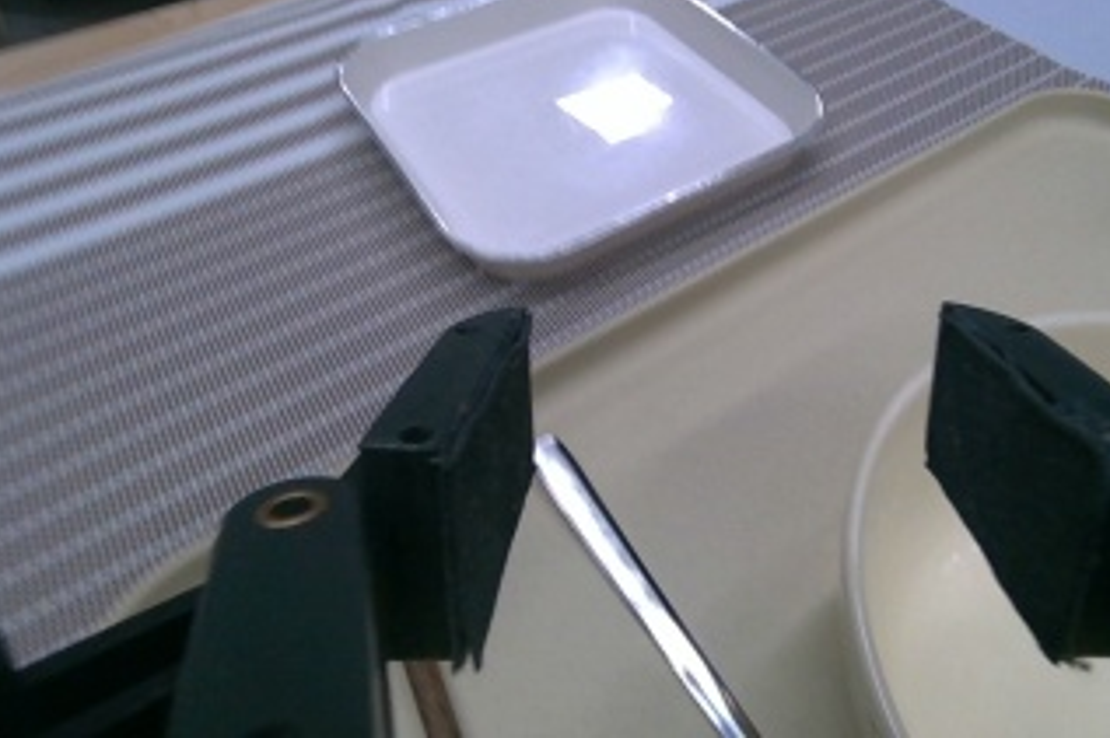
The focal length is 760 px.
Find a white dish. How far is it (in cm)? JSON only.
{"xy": [569, 103], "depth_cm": 30.8}
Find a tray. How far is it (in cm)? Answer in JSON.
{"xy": [1073, 211], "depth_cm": 27.1}
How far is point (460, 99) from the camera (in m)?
0.309
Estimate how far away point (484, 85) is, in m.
0.316
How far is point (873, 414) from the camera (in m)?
0.215
